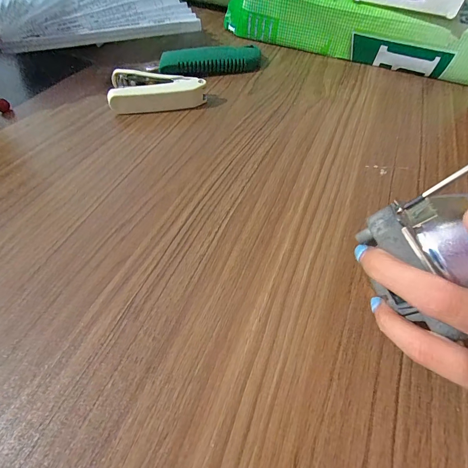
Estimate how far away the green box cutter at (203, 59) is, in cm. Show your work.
Opposite edges: (158, 66), (261, 59)
True size across the view ≈ 12.0 cm
Apparent size = sqrt((261 - 158)^2 + (66 - 59)^2) = 103 px
Focal length ≈ 280 px
Distance = focal length * true size / apparent size = 280 * 12.0 / 103 = 32.6 cm
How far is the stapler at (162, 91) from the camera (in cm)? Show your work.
Opposite edges: (107, 91), (205, 91)
True size across the view ≈ 9.6 cm
Apparent size = 205 - 107 = 98 px
Distance = focal length * true size / apparent size = 280 * 9.6 / 98 = 27.4 cm
